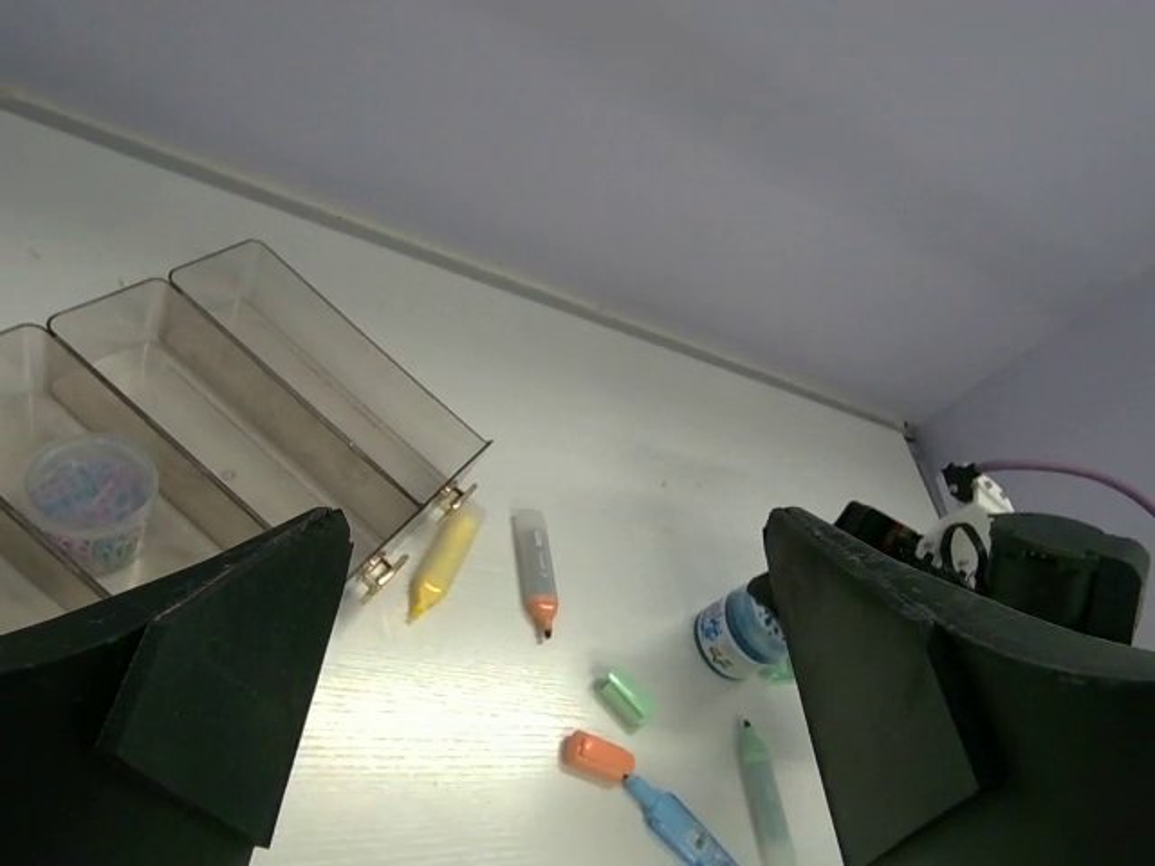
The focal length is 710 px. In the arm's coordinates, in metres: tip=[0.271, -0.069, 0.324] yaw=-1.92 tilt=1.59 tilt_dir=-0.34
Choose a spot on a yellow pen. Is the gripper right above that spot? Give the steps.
Yellow pen: at (443, 560)
Going straight down, the gripper lands at: (267, 821)
Gap right in the image ≈ 0.070 m
Gap up in the image ≈ 0.170 m
Image right, in the arm's axes = (cos(yaw), sin(yaw)) = (cos(-1.92), sin(-1.92)) = (-0.342, -0.940)
Image up, in the arm's axes = (-sin(yaw), cos(yaw)) = (0.940, -0.342)
Move = gap right × image right + gap up × image up = 0.070 × (-0.342, -0.940) + 0.170 × (0.940, -0.342) = (0.136, -0.124) m
Goal = tip + move = (0.271, -0.069) + (0.136, -0.124) = (0.407, -0.193) m
Distance to move = √(0.136² + (-0.124)²) = 0.184 m
Lined up (within 0.02 m)? 0.184 ≥ 0.02, so no
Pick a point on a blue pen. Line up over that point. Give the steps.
Blue pen: at (668, 816)
Going straight down, the gripper lands at: (267, 821)
Gap right in the image ≈ 0.248 m
Gap up in the image ≈ 0.026 m
Image right, in the arm's axes = (cos(yaw), sin(yaw)) = (cos(-1.92), sin(-1.92)) = (-0.342, -0.940)
Image up, in the arm's axes = (-sin(yaw), cos(yaw)) = (0.940, -0.342)
Move = gap right × image right + gap up × image up = 0.248 × (-0.342, -0.940) + 0.026 × (0.940, -0.342) = (-0.060, -0.242) m
Goal = tip + move = (0.271, -0.069) + (-0.060, -0.242) = (0.211, -0.311) m
Distance to move = √((-0.060)² + (-0.242)²) = 0.249 m
Lined up to begin with (within 0.02 m)? 0.249 ≥ 0.02, so no
